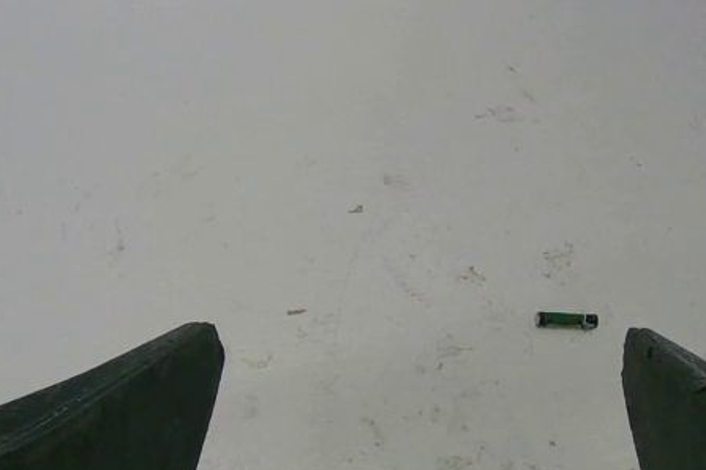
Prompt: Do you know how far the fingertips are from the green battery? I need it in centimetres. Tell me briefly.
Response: Approximately 34.2 cm.

